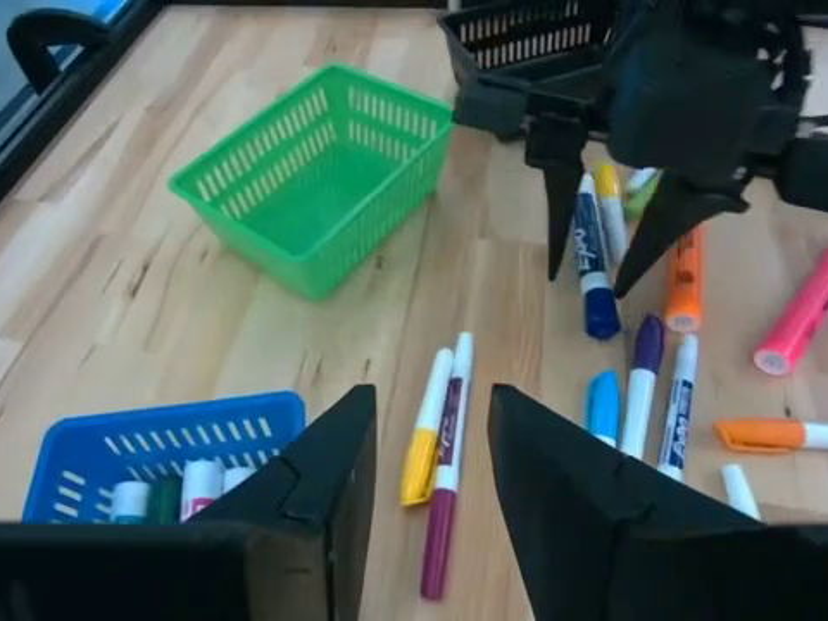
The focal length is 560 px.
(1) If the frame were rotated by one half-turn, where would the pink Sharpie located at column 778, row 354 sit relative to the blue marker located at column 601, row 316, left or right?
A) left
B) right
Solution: A)
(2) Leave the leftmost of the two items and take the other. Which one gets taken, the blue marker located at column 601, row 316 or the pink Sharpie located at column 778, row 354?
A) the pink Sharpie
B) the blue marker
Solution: A)
